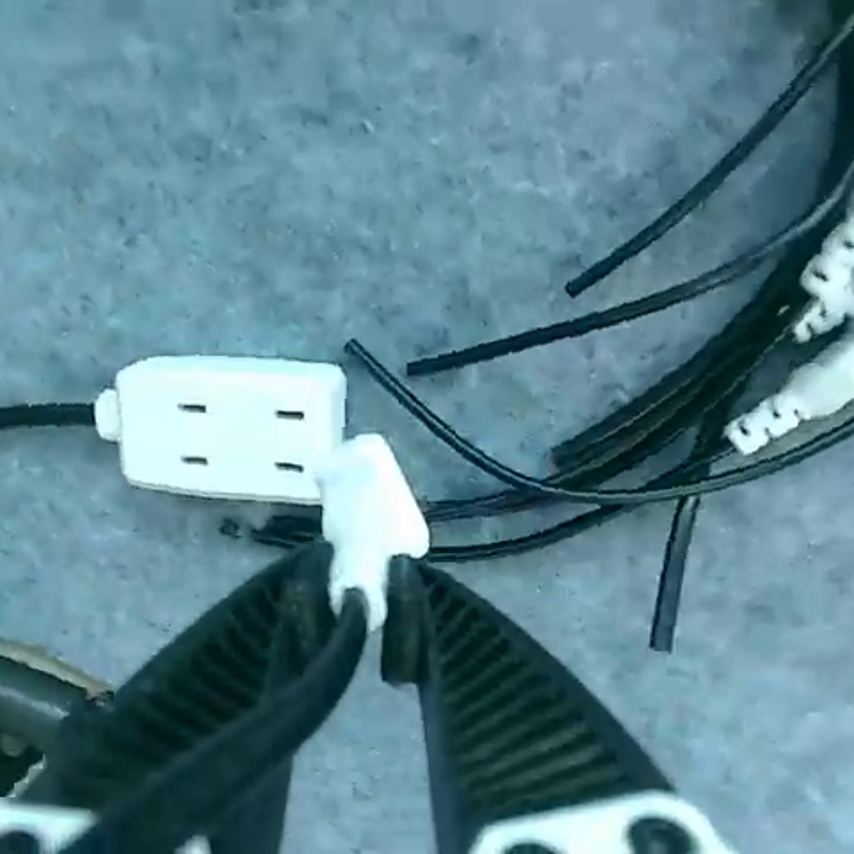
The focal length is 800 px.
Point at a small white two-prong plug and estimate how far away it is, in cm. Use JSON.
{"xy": [367, 513], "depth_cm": 13.8}
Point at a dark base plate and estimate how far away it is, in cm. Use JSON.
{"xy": [22, 691], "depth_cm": 20.5}
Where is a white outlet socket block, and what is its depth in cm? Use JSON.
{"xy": [230, 426], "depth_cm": 17.7}
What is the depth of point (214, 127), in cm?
17.8
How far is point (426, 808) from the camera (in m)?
0.216
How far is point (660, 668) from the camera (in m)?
0.198
